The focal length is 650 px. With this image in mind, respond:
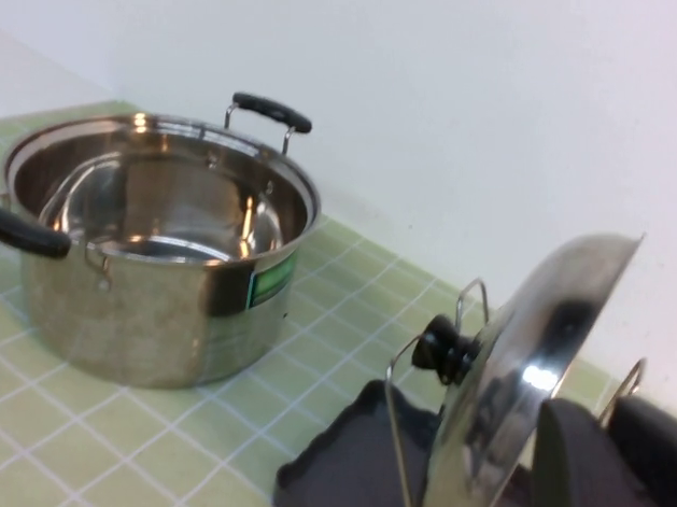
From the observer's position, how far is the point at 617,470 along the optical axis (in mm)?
89

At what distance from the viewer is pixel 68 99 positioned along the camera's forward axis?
31.99 inches

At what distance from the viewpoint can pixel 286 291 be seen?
1.696ft

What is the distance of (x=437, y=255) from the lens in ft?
2.35

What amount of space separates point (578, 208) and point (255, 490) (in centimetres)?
38.5

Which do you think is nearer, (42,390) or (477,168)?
(42,390)

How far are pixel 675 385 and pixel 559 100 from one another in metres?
0.28

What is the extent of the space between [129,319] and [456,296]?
348 millimetres

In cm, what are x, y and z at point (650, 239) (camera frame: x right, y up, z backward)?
(27.5, 1.2, -58.0)

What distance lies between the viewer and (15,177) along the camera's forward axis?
446 mm

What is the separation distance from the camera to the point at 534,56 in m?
0.58

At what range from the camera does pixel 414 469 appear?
1.513 ft

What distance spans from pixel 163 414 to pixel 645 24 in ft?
1.55

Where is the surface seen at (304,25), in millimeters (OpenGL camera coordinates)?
(-36, 240, -697)

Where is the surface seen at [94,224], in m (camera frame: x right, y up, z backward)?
(-0.210, 0.025, -0.565)

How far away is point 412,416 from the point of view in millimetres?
499

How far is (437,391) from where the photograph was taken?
0.54 metres

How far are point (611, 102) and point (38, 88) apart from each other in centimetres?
65.7

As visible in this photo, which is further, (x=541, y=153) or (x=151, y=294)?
(x=541, y=153)

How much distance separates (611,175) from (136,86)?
60.5 cm

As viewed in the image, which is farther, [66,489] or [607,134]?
[607,134]
